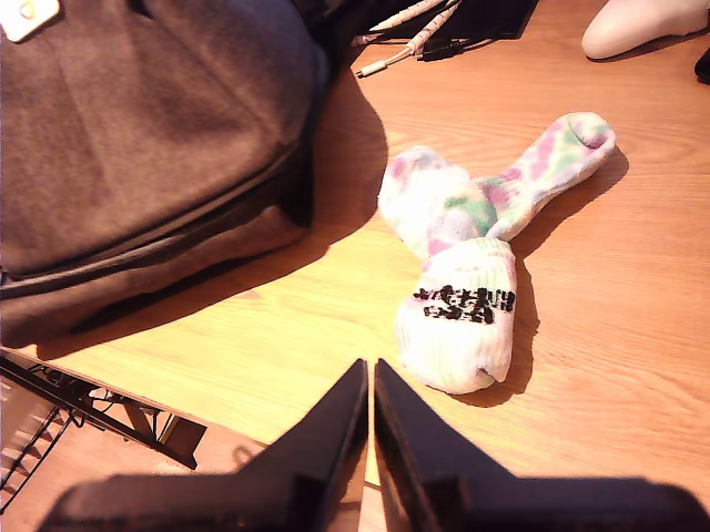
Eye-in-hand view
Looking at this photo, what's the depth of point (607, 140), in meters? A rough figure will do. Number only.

0.35

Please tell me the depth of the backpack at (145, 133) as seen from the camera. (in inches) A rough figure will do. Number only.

13

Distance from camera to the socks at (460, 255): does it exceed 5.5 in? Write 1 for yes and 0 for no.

1

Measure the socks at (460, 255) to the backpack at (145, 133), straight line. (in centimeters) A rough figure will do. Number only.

22

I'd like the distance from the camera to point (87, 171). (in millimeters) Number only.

337

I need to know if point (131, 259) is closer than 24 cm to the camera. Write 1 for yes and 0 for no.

0

